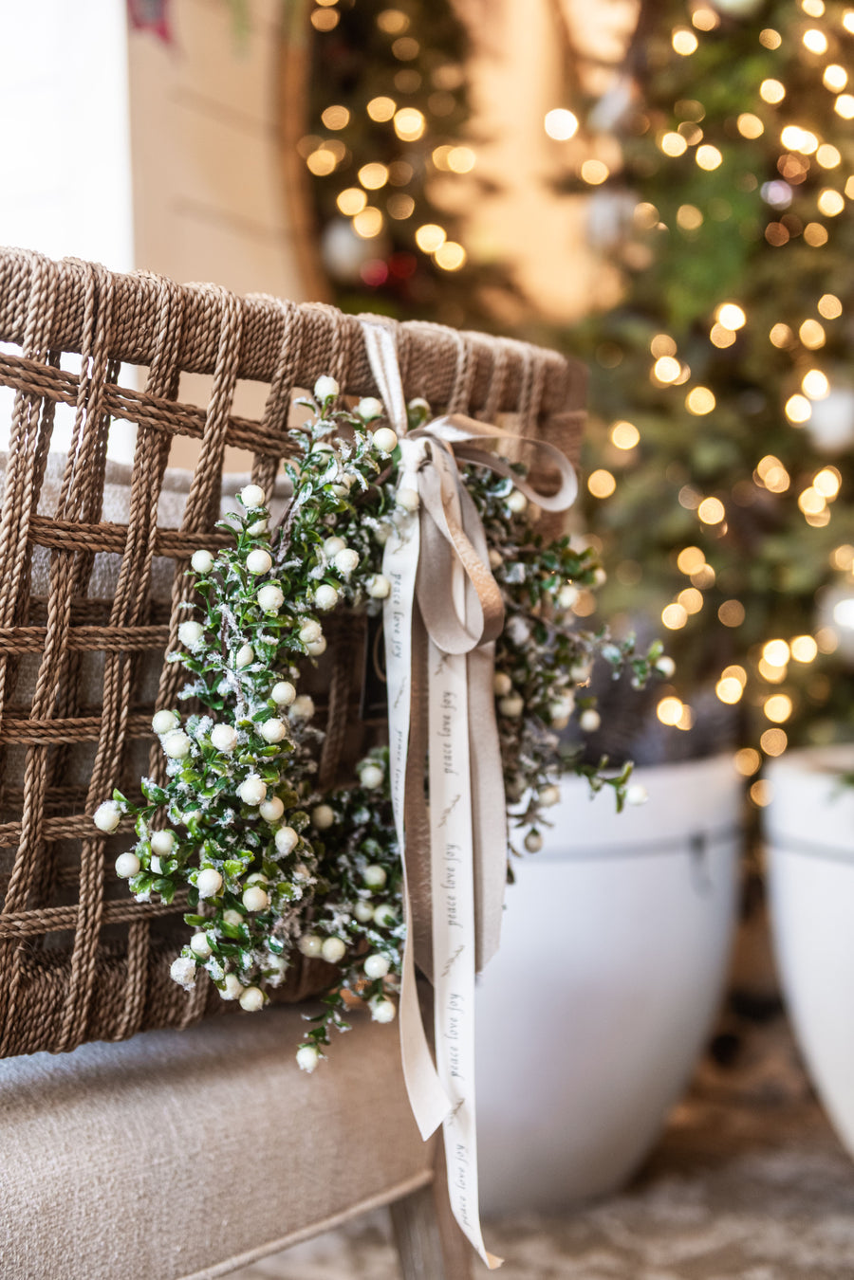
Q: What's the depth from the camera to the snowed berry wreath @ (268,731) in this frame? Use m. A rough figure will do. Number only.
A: 0.83
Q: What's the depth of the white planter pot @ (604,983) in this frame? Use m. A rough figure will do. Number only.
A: 1.51
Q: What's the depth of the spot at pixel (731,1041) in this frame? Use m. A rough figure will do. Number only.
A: 2.02
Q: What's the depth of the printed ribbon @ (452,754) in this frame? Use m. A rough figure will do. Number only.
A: 0.92
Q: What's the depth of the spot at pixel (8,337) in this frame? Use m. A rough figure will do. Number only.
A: 0.79
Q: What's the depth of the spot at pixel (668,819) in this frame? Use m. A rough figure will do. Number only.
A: 1.55
